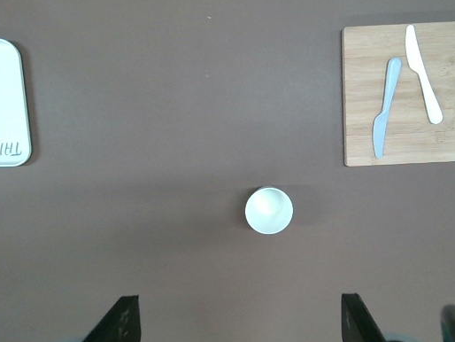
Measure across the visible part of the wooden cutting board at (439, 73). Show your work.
Real span ~ 23.7 cm
Edge pixels: (437, 22), (444, 160)
Span in the image = sqrt((444 - 437)**2 + (160 - 22)**2) = 138 px
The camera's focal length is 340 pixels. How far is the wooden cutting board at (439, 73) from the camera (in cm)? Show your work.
Depth = focal length * real span / span in the image = 340 * 23.7 / 138 = 58.4 cm
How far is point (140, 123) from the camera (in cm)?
61.3
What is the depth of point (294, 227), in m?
0.639
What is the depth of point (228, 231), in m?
0.640
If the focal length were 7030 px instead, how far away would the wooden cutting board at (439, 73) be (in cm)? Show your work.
Depth = focal length * real span / span in the image = 7030 * 23.7 / 138 = 1207.3 cm
